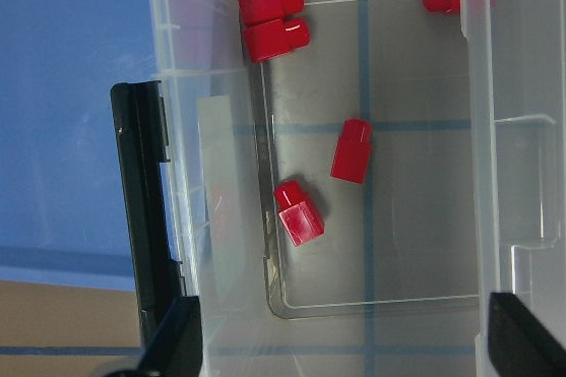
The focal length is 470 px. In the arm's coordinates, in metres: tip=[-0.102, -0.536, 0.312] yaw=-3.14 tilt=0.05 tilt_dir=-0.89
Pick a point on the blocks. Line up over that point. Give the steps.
Blocks: pixel (351, 150)
Spot straight below the gripper: (330, 175)
Gap right in the picture ≈ 0.019 m
Gap up in the picture ≈ 0.022 m
Picture right, in the arm's axes = (cos(yaw), sin(yaw)) = (cos(-3.14), sin(-3.14)) = (-1.000, -0.002)
Picture up, in the arm's axes = (-sin(yaw), cos(yaw)) = (0.002, -1.000)
Move = gap right × picture right + gap up × picture up = 0.019 × (-1.000, -0.002) + 0.022 × (0.002, -1.000) = (-0.019, -0.022) m
Goal = tip + move = (-0.102, -0.536) + (-0.019, -0.022) = (-0.121, -0.558) m
Distance to move = √((-0.019)² + (-0.022)²) = 0.029 m
Lined up to begin with (within 0.02 m)? 0.029 ≥ 0.02, so no
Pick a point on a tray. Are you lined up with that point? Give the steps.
Tray: pixel (60, 113)
Spot straight below the gripper: (330, 175)
Gap right in the picture ≈ -0.272 m
Gap up in the picture ≈ 0.060 m
Picture right, in the arm's axes = (cos(yaw), sin(yaw)) = (cos(-3.14), sin(-3.14)) = (-1.000, -0.002)
Picture up, in the arm's axes = (-sin(yaw), cos(yaw)) = (0.002, -1.000)
Move = gap right × picture right + gap up × picture up = -0.272 × (-1.000, -0.002) + 0.060 × (0.002, -1.000) = (0.272, -0.059) m
Goal = tip + move = (-0.102, -0.536) + (0.272, -0.059) = (0.170, -0.595) m
Distance to move = √(0.272² + (-0.059)²) = 0.278 m
Lined up (within 0.02 m)? 0.278 ≥ 0.02, so no
